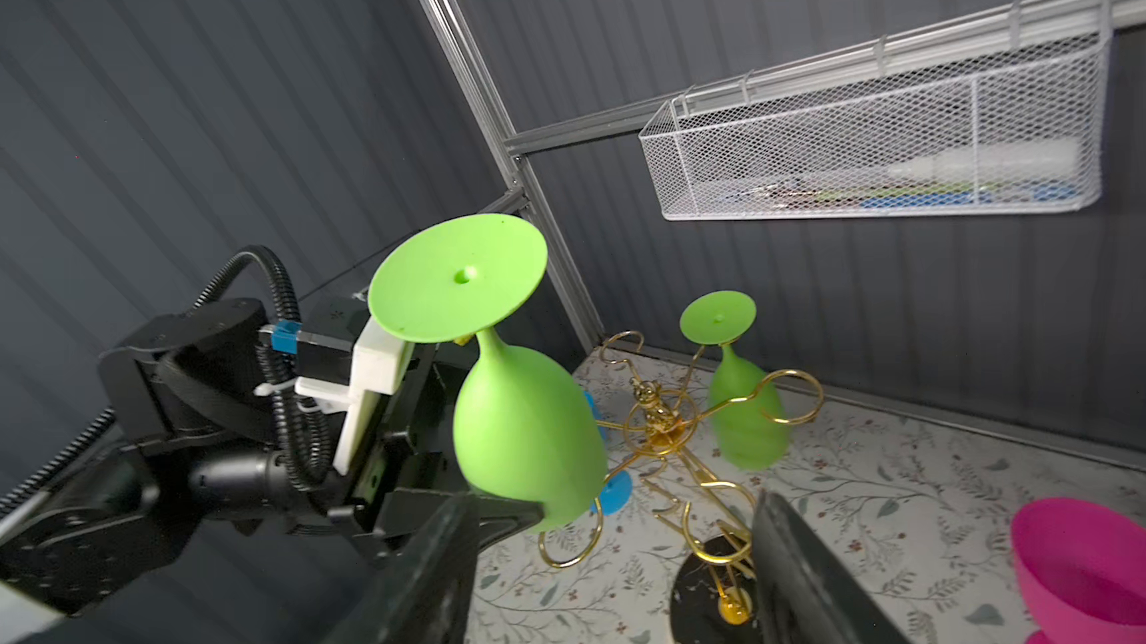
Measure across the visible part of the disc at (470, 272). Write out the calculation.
Actual size ≈ 7.4 cm
Edges: (370, 311), (545, 243)
Size in the image = √((545 - 370)² + (311 - 243)²) = 188 px
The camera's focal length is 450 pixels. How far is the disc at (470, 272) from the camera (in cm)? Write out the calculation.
Distance from the camera = focal length × actual size / size in the image = 450 × 7.4 / 188 = 17.7 cm
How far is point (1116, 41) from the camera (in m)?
0.35
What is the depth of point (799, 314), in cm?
69.9
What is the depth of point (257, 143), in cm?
63.2
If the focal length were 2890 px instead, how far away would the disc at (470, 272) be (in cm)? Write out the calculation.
Distance from the camera = focal length × actual size / size in the image = 2890 × 7.4 / 188 = 113.8 cm
